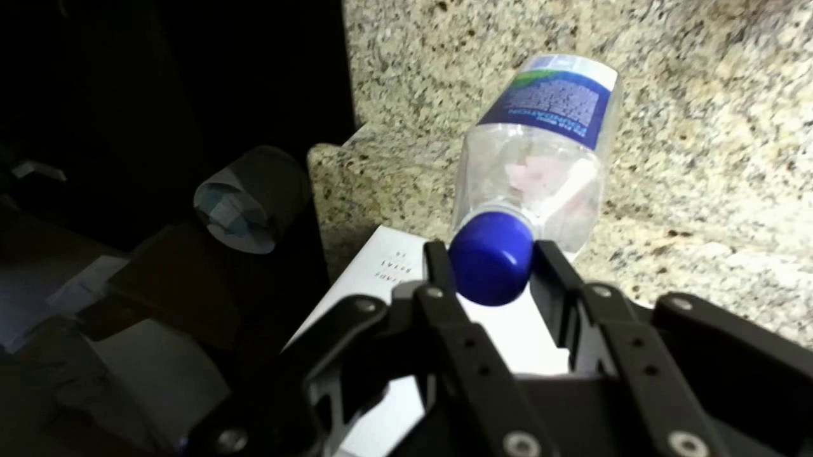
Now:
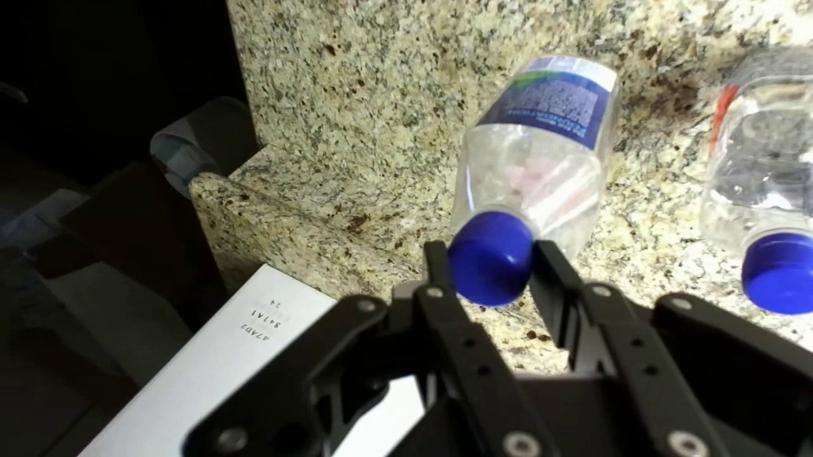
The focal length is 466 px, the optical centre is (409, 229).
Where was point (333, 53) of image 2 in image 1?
[444, 9]
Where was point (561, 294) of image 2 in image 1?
on the gripper
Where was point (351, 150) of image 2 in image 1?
[455, 108]
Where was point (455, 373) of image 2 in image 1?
on the gripper
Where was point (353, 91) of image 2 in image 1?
[462, 44]
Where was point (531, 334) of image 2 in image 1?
[674, 233]
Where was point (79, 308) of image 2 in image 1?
[125, 369]
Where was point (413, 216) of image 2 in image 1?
hidden
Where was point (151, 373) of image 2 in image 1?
hidden
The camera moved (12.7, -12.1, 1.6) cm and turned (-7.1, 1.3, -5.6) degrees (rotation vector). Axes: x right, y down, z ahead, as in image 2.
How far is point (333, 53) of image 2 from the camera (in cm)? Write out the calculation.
Same point in image 1: (444, 9)
Lens distortion: small
Corrected for the turn = (444, 9) rotated by (7.1, -1.3, 5.6) degrees = (461, -61)
Disparity in x = 461 − 333 = 128 px
Pixels from centre = 461 − 409 = 52 px
Depth = (focal length × move right − pixels from centre × move ahead) / disparity = (466 × 12.7 − 52 × 1.6) / 128 = (5918.2 − 83.2) / 128 = 5835 / 128 = 45.6 cm
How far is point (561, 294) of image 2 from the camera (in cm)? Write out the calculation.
Same point in image 1: it moves with the camera, so can't triangulate
Depth by eye ≈ 13.8 cm
